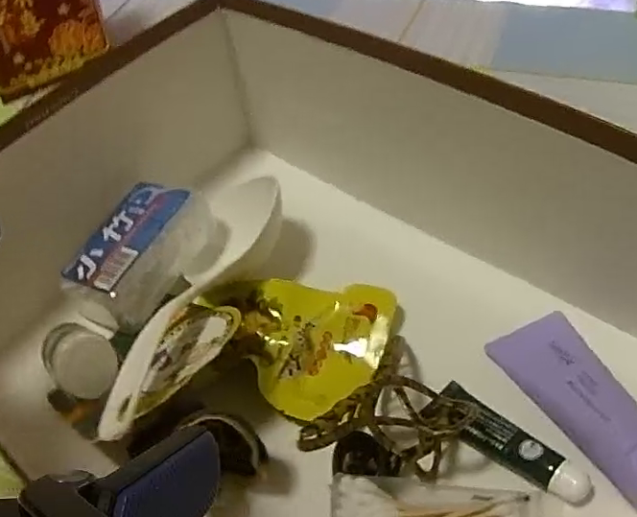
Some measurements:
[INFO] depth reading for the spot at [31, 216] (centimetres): 36.9
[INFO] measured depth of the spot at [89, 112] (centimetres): 37.0
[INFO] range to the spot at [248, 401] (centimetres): 34.3
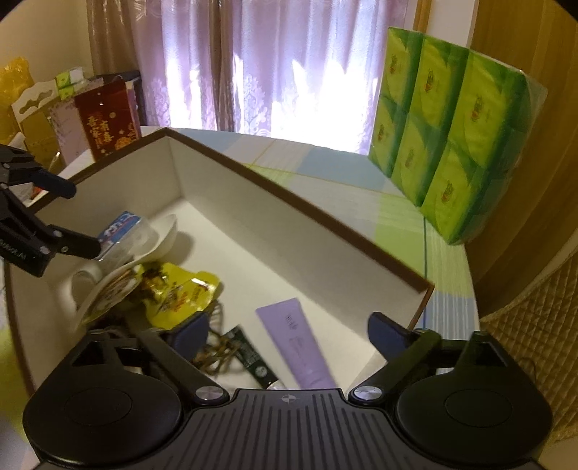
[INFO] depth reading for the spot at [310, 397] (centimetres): 5.6
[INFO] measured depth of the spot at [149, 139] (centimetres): 28.5
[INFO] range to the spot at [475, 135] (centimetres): 24.4
